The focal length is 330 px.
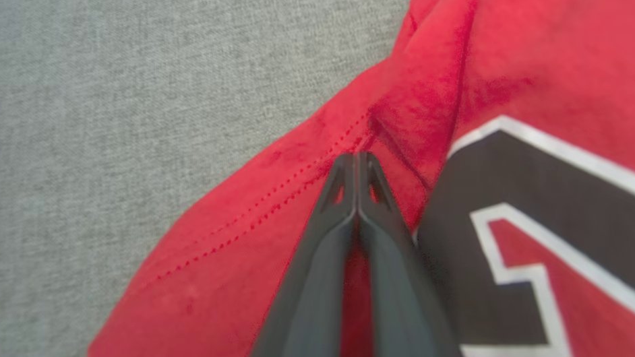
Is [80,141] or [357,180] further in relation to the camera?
[80,141]

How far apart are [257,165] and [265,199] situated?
0.011 metres

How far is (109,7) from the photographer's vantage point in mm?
125

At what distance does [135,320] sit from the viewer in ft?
0.311

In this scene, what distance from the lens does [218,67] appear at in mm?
111

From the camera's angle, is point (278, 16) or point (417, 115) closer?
point (417, 115)

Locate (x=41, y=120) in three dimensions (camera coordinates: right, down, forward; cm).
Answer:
(-9.4, -2.0, 11.6)

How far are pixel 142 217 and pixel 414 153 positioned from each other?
0.269 feet

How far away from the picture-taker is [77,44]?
0.122 metres

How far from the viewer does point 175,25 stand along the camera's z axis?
11.8 cm

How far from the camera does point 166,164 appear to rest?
4.15 inches

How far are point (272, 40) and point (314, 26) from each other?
1.5 cm

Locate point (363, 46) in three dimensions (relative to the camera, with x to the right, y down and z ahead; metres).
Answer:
(0.015, -0.044, 0.105)

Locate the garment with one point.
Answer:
[590, 46]

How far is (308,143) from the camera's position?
0.100 metres

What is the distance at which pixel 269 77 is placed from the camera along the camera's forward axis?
107mm

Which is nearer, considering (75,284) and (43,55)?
(75,284)

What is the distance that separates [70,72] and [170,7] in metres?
0.042
